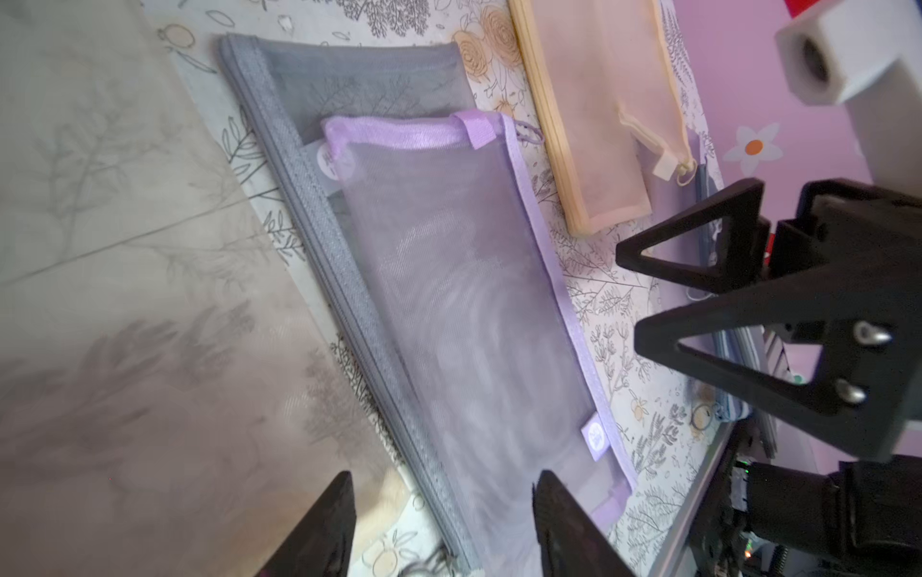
Using pixel coordinates with the origin at the top-left corner, does the grey-lilac pouch near x=459, y=259 have a smaller x value than the grey pouch near x=296, y=85? no
If the grey pouch near x=296, y=85 got shoved away from the grey-lilac pouch near x=459, y=259, would it move to the right from the camera's view? no
With a gradient filter shading the upper part of the frame, which of the grey pouch near x=296, y=85 or the grey-lilac pouch near x=459, y=259 receives heavier shading? the grey pouch
